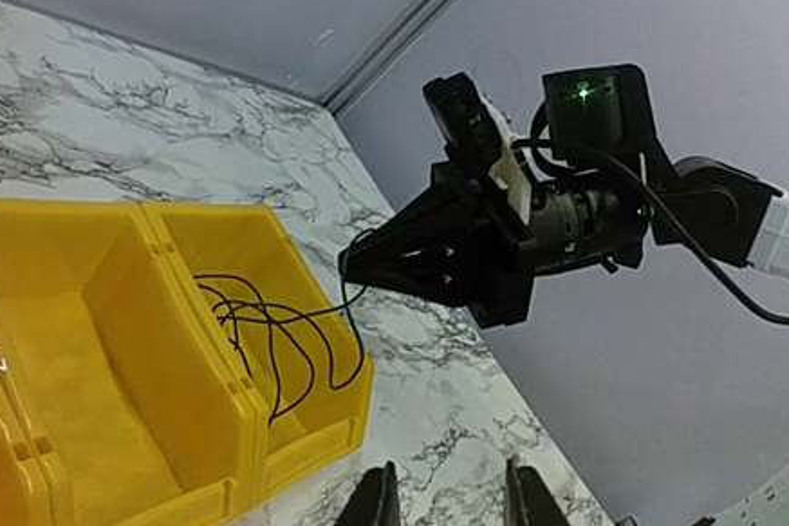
Operator: What's the spacing between the jaw tips and the yellow bin near x=139, y=427 (millimeters)? A rough figure will do. Answer in a sentence.
Robot: I estimate 284 millimetres.
